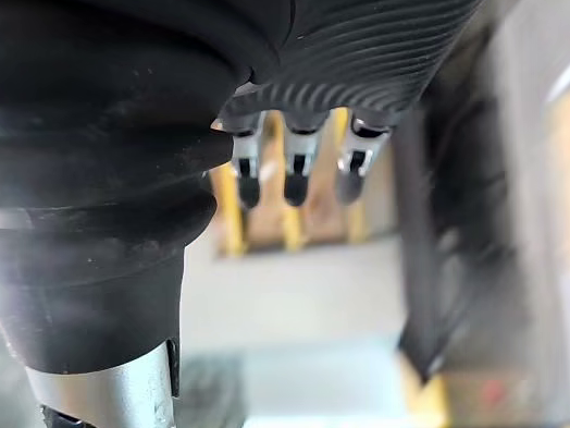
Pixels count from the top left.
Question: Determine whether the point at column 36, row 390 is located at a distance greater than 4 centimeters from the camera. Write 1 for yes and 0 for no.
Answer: 1

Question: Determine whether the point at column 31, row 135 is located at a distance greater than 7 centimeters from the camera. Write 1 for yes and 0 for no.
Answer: 0

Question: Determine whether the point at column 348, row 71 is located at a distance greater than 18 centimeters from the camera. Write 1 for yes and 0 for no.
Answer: 0

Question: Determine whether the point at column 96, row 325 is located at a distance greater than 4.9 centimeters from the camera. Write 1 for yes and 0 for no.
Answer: 1

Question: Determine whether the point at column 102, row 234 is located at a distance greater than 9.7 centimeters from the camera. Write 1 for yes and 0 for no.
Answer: 0

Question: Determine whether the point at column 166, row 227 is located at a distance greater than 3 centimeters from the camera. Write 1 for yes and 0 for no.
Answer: 1

